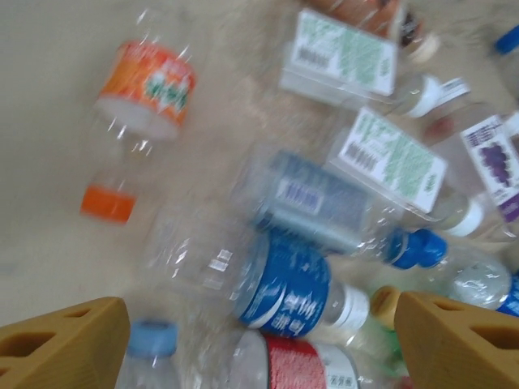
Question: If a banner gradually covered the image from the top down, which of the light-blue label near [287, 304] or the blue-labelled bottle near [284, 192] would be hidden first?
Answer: the blue-labelled bottle

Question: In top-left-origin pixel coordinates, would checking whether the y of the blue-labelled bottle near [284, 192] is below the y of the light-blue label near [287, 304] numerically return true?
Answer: yes

